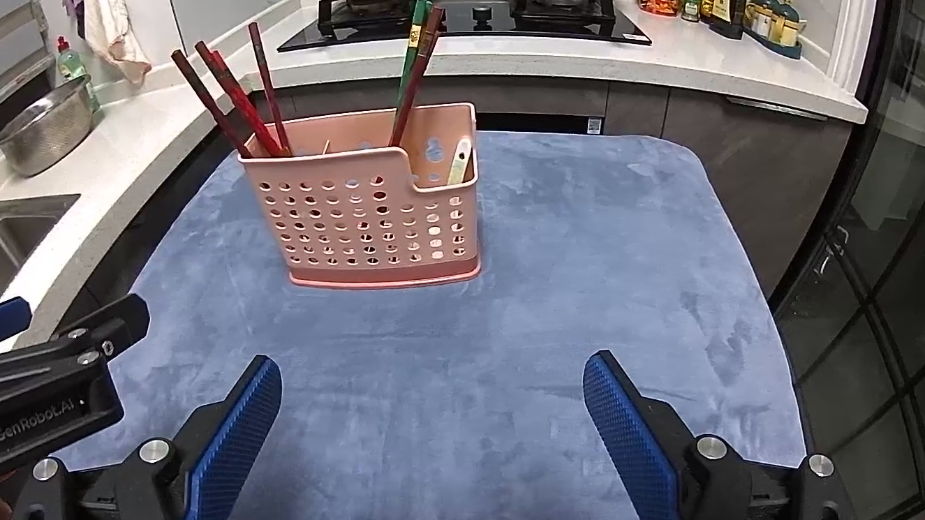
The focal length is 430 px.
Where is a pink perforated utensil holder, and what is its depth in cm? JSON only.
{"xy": [366, 213], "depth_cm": 34.1}
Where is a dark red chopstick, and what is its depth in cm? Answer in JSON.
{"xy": [428, 37], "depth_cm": 28.3}
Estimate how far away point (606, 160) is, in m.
0.512
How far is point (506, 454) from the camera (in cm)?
27.9
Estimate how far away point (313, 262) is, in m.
0.389
